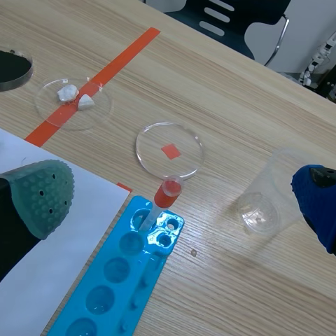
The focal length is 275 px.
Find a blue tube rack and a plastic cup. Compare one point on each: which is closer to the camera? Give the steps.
Blue tube rack: at (120, 280), depth ≈ 20.3 cm
Plastic cup: at (265, 203), depth ≈ 30.5 cm
Compare the depths: 20.3 < 30.5
Closer: blue tube rack
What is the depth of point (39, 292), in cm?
23.9
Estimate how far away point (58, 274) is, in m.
0.250
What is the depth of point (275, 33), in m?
1.495
